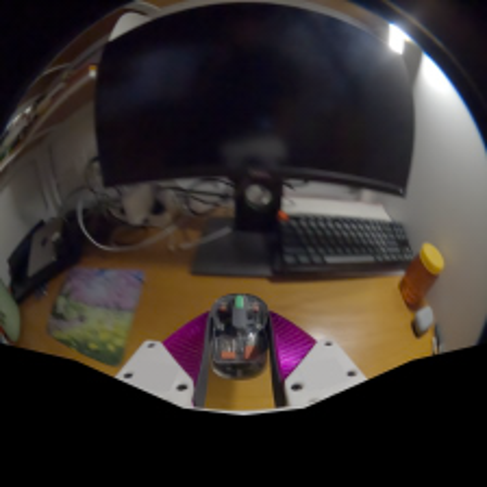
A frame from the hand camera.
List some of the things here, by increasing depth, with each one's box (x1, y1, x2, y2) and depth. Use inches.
1. black keyboard: [274, 215, 413, 274], 13.2 in
2. white cable: [178, 226, 233, 250], 17.1 in

